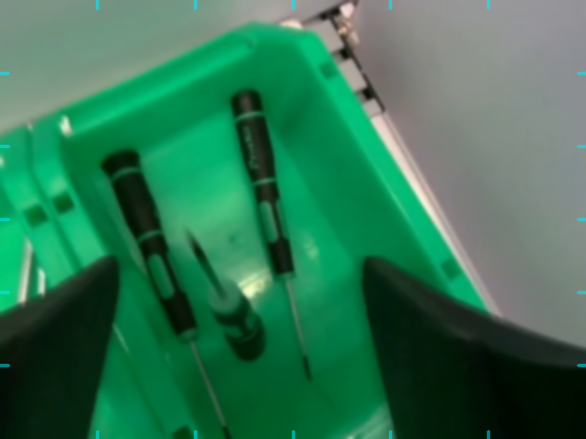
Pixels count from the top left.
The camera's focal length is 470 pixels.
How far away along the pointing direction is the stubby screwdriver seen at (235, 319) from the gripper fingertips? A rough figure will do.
2cm
